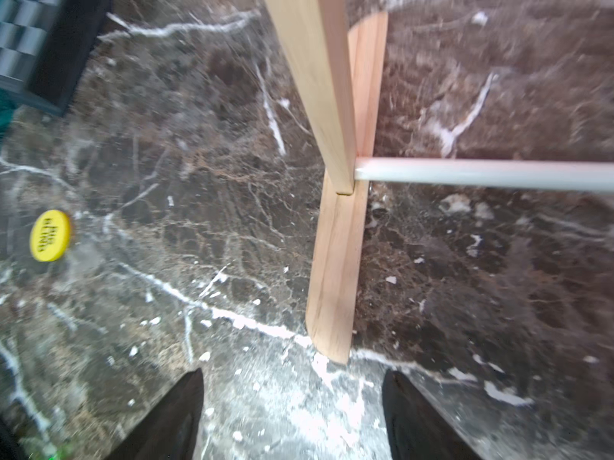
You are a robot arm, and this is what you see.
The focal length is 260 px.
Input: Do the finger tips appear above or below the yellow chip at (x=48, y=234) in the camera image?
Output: In the camera image, the finger tips are below the yellow chip at (x=48, y=234).
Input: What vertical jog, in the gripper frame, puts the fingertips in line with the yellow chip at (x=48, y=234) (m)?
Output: The gripper should go 0.027 m down.
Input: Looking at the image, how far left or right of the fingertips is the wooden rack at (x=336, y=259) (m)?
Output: Close to 0.029 m to the right.
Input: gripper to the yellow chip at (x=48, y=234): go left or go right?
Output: I'd say left.
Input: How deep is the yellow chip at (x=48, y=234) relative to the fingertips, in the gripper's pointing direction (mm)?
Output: Looks like 170 mm.
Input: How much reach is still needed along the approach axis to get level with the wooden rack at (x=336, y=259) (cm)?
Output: 8.0 cm in the pointing direction.
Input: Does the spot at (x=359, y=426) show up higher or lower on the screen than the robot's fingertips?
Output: The spot at (x=359, y=426) is lower in the picture.
